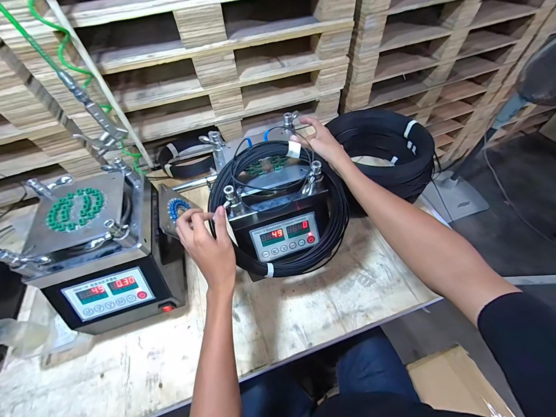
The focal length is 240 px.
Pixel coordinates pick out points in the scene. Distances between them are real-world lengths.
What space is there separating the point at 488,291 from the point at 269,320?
17.73 inches

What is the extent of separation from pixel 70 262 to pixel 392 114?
35.58 inches

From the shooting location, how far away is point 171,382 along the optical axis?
529mm

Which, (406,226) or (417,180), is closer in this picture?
(406,226)

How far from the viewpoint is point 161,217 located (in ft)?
1.988

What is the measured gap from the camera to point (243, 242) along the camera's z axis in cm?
52.7

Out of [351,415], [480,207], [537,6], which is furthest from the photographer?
[480,207]

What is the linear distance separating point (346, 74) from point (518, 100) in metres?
0.752

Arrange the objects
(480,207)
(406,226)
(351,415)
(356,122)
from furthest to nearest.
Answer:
(480,207), (356,122), (351,415), (406,226)

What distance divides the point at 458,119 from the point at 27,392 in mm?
2255

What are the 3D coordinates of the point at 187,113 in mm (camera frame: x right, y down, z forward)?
(-382, -402, 998)

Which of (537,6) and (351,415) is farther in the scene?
(537,6)

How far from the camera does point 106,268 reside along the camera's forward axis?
1.533 ft

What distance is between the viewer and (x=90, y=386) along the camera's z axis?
0.536 metres

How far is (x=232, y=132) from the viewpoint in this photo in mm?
1013

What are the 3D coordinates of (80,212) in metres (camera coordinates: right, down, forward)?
(-0.392, 0.008, 0.470)

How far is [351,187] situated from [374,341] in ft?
1.388

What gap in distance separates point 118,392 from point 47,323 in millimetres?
264

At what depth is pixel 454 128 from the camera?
1615 millimetres

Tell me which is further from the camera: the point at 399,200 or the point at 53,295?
the point at 53,295

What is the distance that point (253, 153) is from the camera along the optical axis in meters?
0.457

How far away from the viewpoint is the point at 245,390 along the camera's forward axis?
22.46 inches

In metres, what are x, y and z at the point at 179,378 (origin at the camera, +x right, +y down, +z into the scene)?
(-0.222, 0.381, 0.530)
